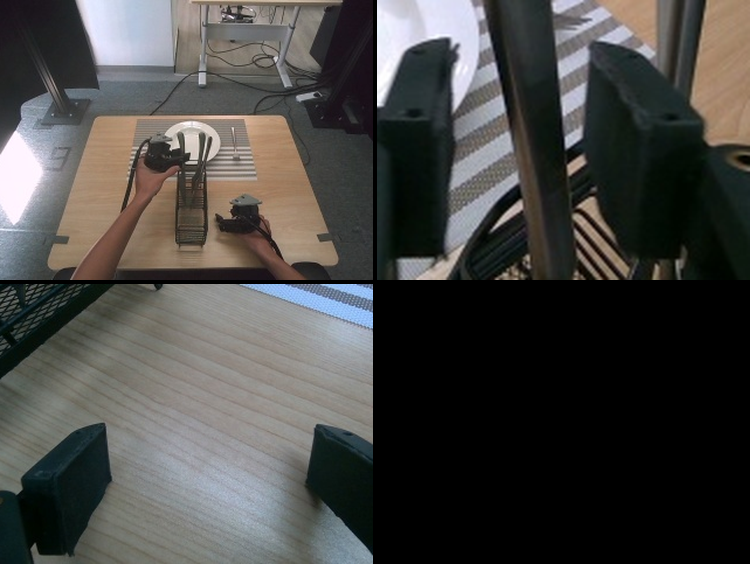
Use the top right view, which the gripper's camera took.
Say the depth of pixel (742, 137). Somewhere near 36.3 centimeters.
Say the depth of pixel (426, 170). Somewhere near 7.7 centimeters.
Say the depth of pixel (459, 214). Somewhere near 25.6 centimeters.
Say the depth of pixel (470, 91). Somewhere near 30.1 centimeters.
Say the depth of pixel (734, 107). Somewhere near 37.8 centimeters.
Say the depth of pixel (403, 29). Somewhere near 29.2 centimeters.
